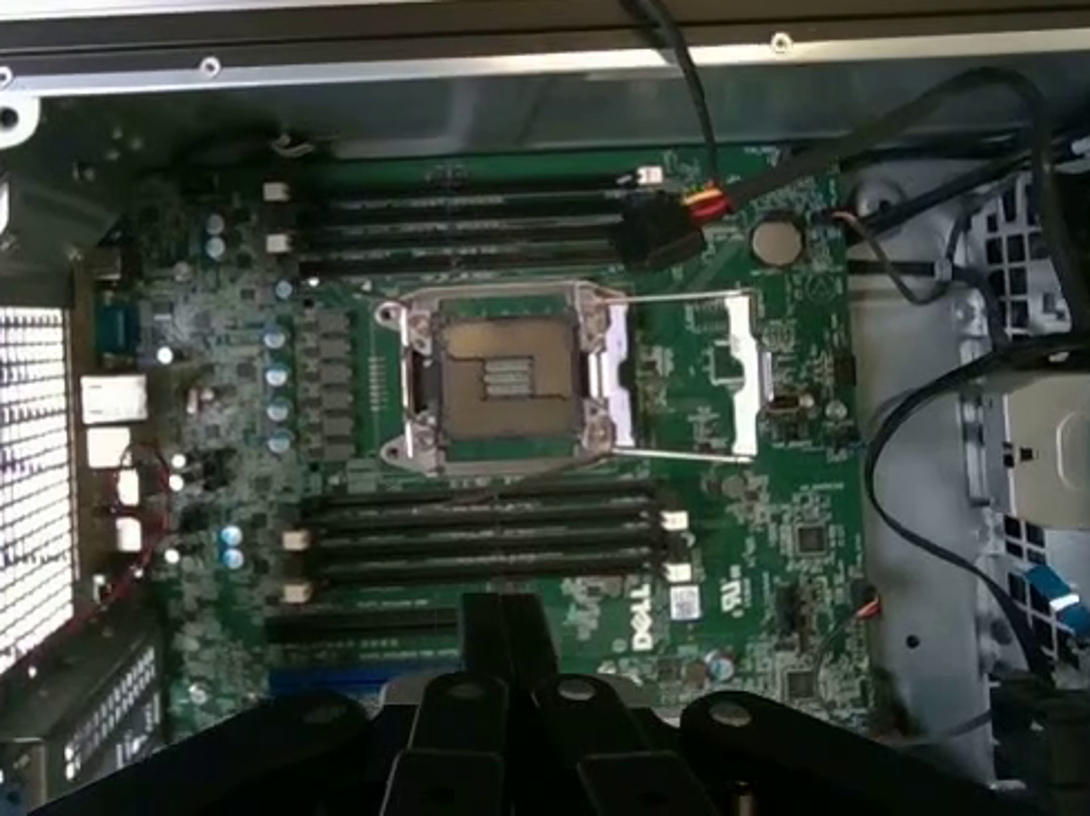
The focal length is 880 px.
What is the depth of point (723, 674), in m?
0.350
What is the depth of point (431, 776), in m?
0.084
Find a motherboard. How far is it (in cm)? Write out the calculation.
Position in the image: (424, 397)
Edges: (146, 450), (857, 434)
Apparent size = √((857 - 146)² + (450 - 434)²) = 711 px
Actual size ≈ 28.7 cm
Depth = focal length × actual size / apparent size = 880 × 28.7 / 711 = 35.5 cm
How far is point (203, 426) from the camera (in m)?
0.355
